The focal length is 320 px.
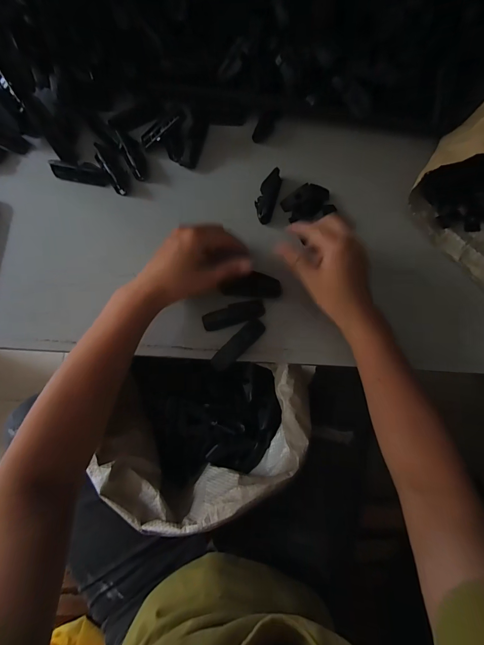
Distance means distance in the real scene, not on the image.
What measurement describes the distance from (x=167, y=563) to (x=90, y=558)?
0.384 ft

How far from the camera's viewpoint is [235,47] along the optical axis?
371 millimetres

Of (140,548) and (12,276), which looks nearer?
(12,276)

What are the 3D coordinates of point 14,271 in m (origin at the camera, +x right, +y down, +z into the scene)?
(-0.276, -0.062, 0.387)

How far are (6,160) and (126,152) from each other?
15.8cm

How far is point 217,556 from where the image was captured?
16.18 inches

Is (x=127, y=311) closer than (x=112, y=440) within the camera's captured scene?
Yes

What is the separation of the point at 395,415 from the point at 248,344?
0.560 ft

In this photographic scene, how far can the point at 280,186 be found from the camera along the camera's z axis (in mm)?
421

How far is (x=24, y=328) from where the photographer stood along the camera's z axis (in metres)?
0.372

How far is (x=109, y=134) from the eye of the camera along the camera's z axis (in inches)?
16.28

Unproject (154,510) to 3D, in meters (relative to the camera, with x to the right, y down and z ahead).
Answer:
(-0.119, 0.255, 0.432)

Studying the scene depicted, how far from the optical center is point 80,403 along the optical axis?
0.898 ft

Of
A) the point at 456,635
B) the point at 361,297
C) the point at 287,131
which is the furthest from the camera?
the point at 287,131

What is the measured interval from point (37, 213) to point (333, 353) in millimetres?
414

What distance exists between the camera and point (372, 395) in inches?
13.25

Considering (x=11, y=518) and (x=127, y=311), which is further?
(x=127, y=311)

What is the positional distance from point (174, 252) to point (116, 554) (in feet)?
1.454

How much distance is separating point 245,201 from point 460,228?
0.930 feet

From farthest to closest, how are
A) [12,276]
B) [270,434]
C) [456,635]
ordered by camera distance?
[270,434], [12,276], [456,635]

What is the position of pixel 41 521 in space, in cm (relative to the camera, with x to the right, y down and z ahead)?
(-14.7, 14.6, 23.3)

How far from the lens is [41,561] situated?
0.708 feet

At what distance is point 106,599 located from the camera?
429 millimetres
